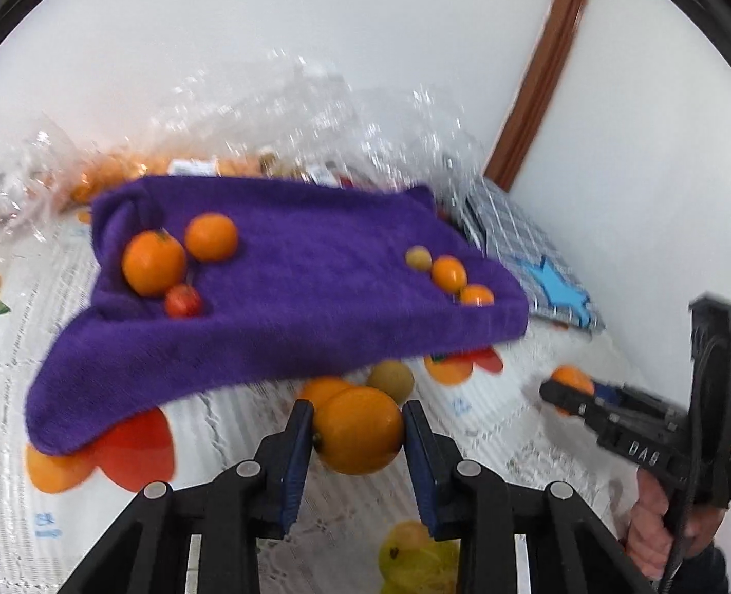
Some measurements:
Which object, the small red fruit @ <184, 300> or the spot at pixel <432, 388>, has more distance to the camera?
The spot at pixel <432, 388>
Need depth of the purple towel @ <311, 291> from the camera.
229mm
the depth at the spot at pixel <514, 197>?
687mm
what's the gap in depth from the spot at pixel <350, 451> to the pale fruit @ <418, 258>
204mm
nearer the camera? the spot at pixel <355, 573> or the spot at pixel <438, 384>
The spot at pixel <355, 573>
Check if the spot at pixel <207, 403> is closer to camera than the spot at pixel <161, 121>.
Yes
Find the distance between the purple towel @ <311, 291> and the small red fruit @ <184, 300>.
96mm
